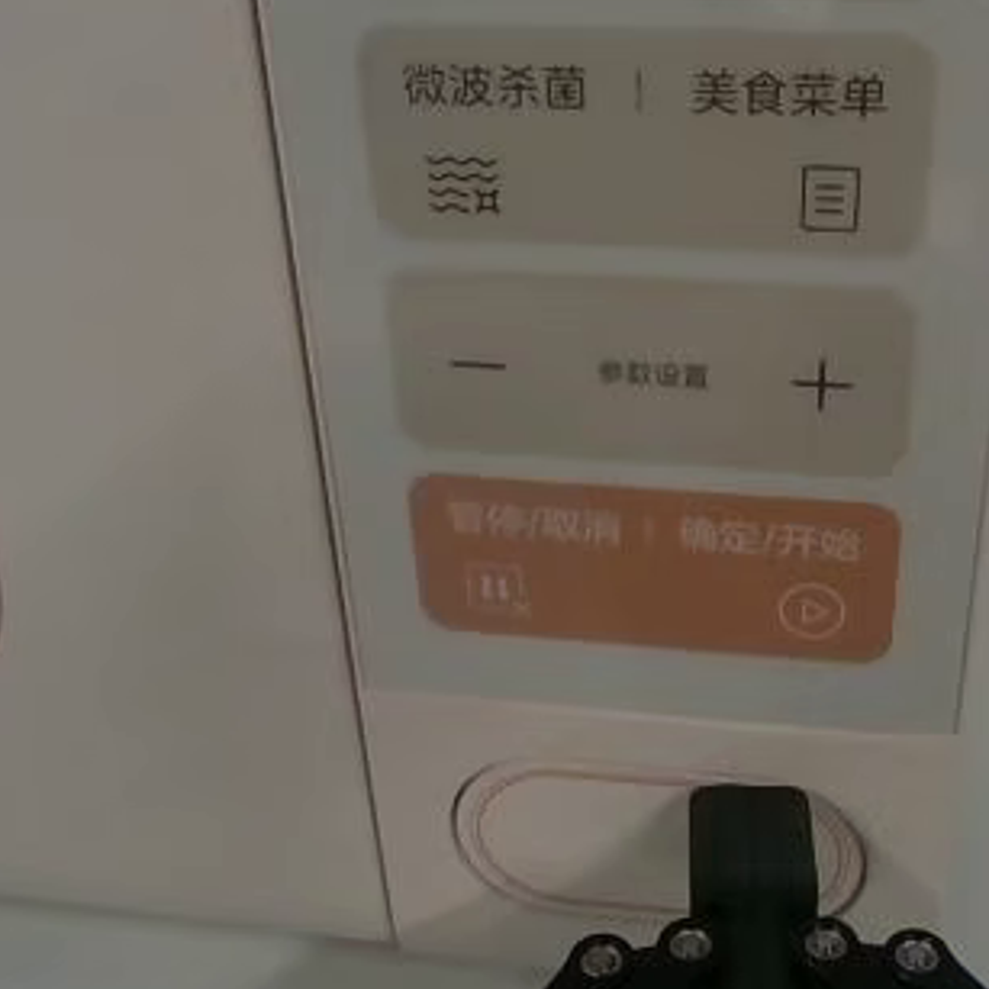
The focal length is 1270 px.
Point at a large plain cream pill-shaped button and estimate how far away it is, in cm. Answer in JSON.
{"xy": [578, 826], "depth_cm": 17.6}
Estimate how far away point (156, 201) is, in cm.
14.2
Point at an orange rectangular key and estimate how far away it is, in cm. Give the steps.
Pixel: (655, 562)
Endpoints: (413, 553), (898, 585)
Size in the image = sqrt((898 - 413)**2 + (585 - 553)**2) = 486 px
Physical size ~ 6.0 cm
Depth = focal length * physical size / size in the image = 1270 * 6.0 / 486 = 15.7 cm
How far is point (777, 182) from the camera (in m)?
0.131
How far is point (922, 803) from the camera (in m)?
0.168
